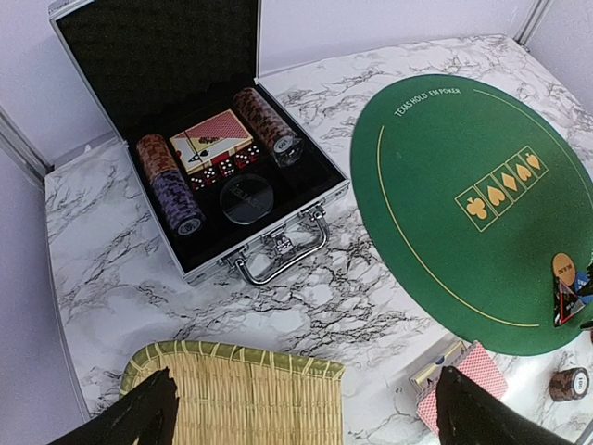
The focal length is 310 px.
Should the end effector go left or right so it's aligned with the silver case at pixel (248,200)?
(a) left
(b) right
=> (a) left
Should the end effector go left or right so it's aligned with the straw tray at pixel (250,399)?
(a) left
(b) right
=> (a) left
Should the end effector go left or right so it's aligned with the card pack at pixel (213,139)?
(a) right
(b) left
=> (b) left
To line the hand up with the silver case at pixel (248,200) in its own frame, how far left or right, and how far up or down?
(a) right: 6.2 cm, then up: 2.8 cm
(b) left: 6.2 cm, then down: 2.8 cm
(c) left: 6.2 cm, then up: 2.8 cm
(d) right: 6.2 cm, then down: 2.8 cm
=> (b) left: 6.2 cm, then down: 2.8 cm
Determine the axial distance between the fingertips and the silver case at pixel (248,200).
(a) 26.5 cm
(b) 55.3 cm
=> (a) 26.5 cm
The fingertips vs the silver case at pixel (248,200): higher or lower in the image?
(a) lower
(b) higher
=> (a) lower
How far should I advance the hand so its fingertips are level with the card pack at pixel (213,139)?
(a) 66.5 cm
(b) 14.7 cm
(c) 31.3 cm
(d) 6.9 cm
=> (c) 31.3 cm
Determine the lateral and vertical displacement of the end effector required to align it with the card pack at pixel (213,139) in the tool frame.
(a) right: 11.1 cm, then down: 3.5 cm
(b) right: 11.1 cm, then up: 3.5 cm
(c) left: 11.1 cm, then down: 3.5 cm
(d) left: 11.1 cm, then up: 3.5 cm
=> (d) left: 11.1 cm, then up: 3.5 cm
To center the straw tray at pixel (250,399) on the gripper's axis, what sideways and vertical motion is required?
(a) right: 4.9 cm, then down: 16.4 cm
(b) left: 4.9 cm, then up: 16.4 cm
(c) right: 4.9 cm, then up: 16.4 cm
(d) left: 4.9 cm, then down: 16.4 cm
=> (d) left: 4.9 cm, then down: 16.4 cm
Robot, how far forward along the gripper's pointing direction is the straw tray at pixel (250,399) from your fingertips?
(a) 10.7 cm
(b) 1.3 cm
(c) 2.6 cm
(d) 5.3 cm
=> (a) 10.7 cm
